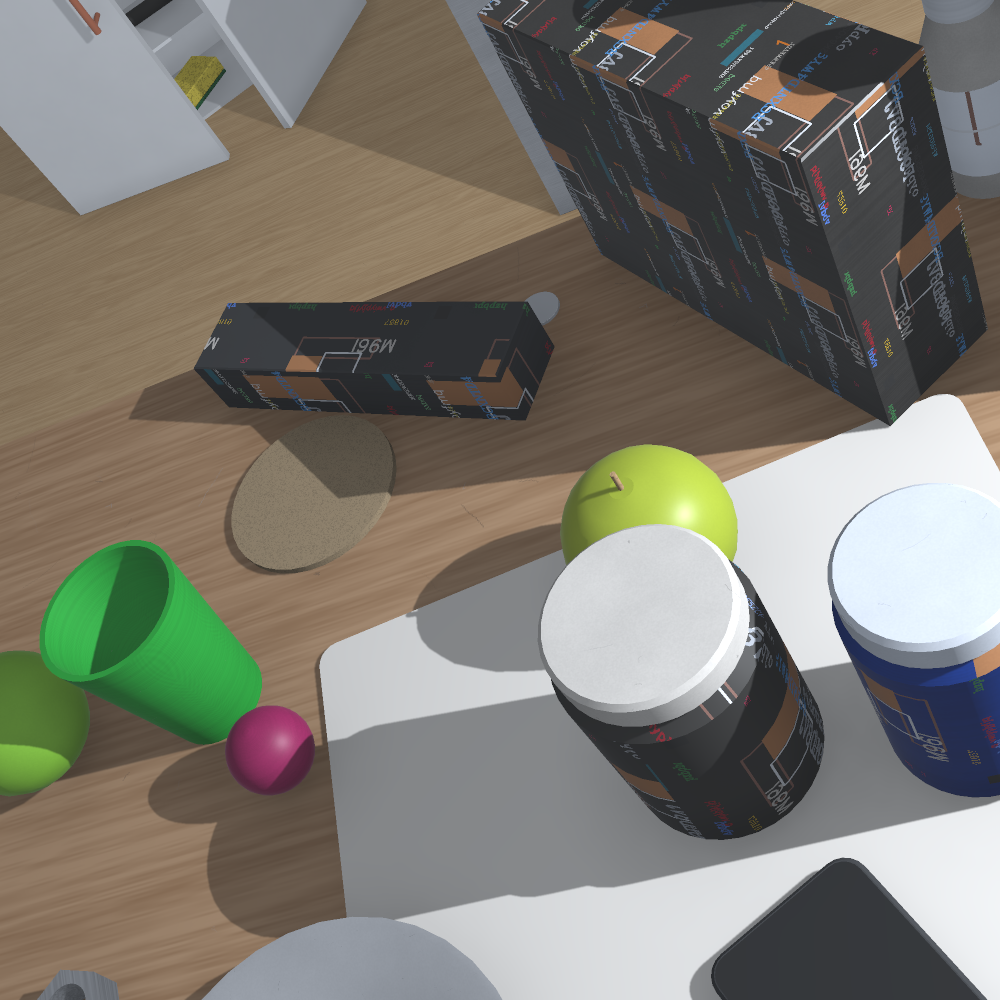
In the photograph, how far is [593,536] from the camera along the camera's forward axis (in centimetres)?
56.5

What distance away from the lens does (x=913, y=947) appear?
481 millimetres

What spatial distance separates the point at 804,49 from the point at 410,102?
169.4 cm

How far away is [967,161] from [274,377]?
364 mm

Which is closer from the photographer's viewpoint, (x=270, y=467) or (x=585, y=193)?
(x=585, y=193)

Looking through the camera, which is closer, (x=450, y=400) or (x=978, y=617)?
(x=978, y=617)

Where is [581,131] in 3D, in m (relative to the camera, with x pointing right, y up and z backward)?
(0.037, 0.166, -0.634)

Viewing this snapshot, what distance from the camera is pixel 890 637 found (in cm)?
42.9

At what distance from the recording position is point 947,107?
62.7 cm

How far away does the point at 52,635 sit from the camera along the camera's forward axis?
633 mm

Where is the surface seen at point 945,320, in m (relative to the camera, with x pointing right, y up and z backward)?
(0.188, 0.076, -0.595)

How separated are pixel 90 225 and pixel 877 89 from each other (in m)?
2.019

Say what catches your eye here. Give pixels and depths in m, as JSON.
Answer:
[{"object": "coin", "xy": [544, 306], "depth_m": 0.743}, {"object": "box", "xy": [761, 176], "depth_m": 0.526}]

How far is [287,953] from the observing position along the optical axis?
1.873 ft

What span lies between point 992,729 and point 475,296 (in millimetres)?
404

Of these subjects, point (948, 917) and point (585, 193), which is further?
point (585, 193)

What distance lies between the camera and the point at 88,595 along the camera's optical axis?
0.651m

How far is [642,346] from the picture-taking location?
0.701 metres
